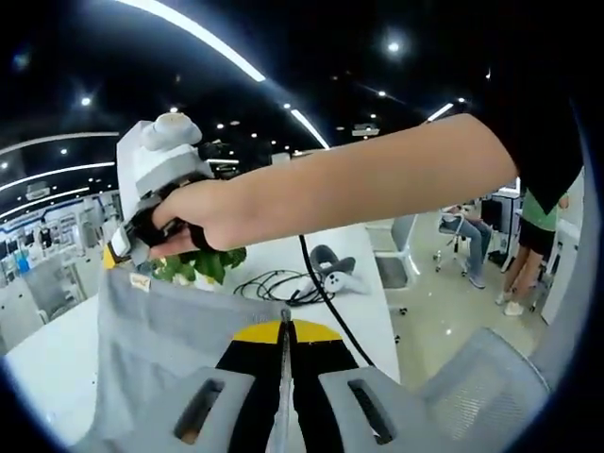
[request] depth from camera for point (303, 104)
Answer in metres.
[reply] Around 3.626 m.
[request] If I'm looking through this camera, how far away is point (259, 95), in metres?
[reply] It's roughly 3.070 m from the lens.
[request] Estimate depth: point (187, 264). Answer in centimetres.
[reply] Point (187, 264) sits about 53.2 cm away.
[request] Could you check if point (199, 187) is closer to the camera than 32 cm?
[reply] Yes.
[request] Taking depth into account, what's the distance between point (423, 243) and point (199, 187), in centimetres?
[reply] Around 351.0 cm.
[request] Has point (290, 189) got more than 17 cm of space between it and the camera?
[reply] No.
